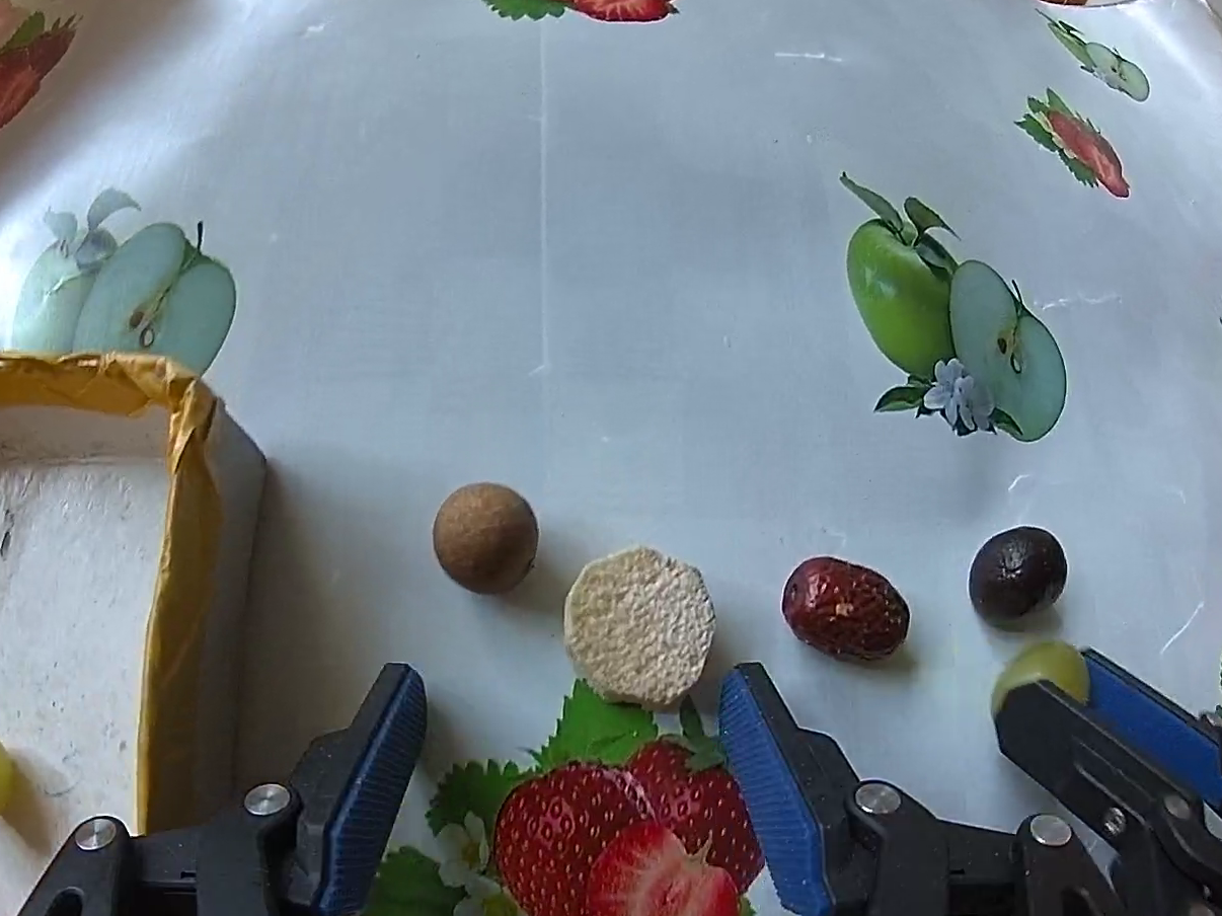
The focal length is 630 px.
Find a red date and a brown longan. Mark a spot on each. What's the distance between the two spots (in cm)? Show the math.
Red date: at (845, 607), depth ≈ 11.9 cm
Brown longan: at (485, 538), depth ≈ 11.5 cm
Gap in the image plane ≈ 7.3 cm
Depth gap = 11.9 - 11.5 = 0.4 cm
Distance = √(gap in the image plane² + depth gap²) = √(7.3² + 0.4²) = 7.3 cm
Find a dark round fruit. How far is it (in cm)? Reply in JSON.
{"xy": [1017, 577], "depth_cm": 12.1}
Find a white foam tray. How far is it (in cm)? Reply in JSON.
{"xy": [209, 501], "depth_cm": 10.4}
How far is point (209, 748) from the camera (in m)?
0.10
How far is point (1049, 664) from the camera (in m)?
0.11
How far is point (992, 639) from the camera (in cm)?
13.2
